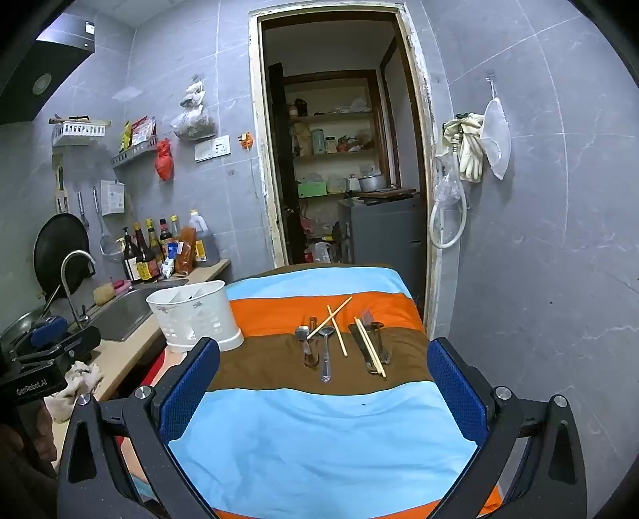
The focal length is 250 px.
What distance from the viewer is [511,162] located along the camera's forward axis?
539 millimetres

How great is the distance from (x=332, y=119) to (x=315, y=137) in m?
0.26

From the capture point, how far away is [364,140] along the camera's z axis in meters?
2.06

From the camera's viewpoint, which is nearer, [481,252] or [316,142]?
[481,252]

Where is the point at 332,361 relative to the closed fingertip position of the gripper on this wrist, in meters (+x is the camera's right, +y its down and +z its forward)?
(0.017, 0.116, 0.260)

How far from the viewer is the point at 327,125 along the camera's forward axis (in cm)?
204.2

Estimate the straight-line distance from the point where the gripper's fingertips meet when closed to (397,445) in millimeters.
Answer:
212

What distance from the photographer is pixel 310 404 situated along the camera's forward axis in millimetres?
302

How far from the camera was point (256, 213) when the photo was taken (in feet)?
3.29

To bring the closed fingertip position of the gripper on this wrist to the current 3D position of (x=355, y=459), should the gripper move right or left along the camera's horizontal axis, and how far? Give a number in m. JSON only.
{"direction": "right", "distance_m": 0.037}

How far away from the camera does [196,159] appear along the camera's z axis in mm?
902

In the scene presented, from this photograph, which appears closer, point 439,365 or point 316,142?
point 439,365

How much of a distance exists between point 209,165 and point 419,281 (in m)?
1.38

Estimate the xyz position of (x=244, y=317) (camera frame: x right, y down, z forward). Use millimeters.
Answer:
(-179, 113, 546)

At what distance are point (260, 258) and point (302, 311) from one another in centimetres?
58.3

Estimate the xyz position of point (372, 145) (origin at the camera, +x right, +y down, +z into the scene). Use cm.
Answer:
(47.3, -116.4, 205.9)

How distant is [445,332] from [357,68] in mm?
2284

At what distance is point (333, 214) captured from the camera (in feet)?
7.39

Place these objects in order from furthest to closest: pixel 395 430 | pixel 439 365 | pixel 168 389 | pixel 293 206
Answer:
pixel 293 206 > pixel 395 430 > pixel 439 365 > pixel 168 389

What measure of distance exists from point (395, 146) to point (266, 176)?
136.7 centimetres

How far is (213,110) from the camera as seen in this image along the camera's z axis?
32.69 inches

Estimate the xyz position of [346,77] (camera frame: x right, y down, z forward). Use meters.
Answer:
(0.228, -1.754, 1.734)

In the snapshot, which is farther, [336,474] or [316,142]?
[316,142]

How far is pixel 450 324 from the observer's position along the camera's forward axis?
1.17 metres

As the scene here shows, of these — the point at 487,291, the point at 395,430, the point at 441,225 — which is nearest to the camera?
the point at 395,430

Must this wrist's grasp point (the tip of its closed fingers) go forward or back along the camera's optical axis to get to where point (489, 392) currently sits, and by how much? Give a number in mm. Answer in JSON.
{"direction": "back", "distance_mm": 67}

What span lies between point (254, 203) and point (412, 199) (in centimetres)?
90.3
